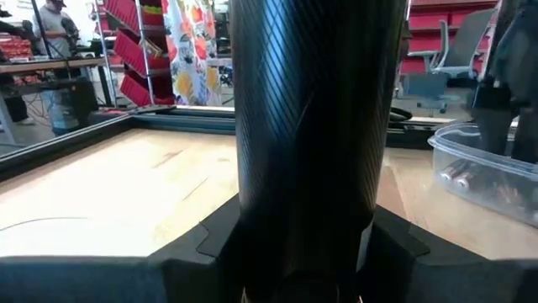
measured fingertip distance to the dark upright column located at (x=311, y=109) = 6cm
